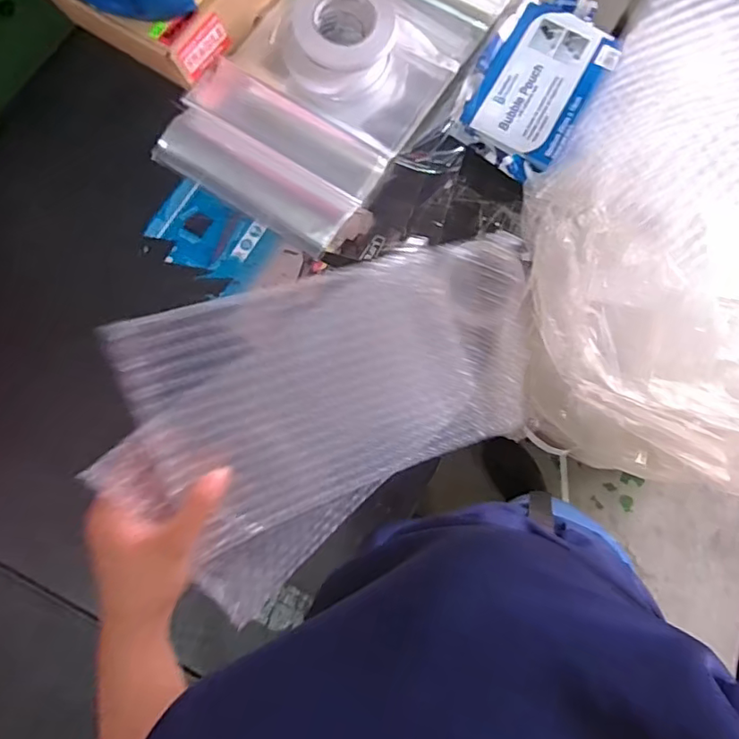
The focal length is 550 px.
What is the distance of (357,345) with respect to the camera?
444mm

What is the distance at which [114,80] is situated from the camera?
0.795 meters

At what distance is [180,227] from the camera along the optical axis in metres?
0.749

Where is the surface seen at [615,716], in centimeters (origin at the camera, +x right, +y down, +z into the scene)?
(7.8, 10.8, 16.4)

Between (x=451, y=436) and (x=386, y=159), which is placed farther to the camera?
(x=386, y=159)

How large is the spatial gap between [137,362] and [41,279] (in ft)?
1.668

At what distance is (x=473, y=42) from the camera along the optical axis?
711mm

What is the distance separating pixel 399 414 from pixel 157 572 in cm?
20.3

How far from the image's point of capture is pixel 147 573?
1.307ft

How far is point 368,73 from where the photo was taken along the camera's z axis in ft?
2.293

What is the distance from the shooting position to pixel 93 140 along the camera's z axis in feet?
2.610

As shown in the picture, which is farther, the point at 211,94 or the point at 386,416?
the point at 211,94

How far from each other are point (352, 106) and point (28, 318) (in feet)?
1.638

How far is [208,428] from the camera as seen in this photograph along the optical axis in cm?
41.7

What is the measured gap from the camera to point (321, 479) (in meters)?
0.466

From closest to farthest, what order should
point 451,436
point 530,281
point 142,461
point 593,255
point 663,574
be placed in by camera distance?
point 142,461 → point 451,436 → point 593,255 → point 530,281 → point 663,574

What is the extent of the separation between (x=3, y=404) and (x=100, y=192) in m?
0.293

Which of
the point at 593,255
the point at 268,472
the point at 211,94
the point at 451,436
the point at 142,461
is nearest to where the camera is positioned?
the point at 142,461

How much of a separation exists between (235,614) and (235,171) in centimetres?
53.4

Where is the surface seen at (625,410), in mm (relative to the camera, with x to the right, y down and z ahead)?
(339, 53, 675)

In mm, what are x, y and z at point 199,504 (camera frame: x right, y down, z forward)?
(-111, 93, 416)

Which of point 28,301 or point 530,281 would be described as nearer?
point 530,281

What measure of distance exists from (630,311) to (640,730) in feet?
1.765
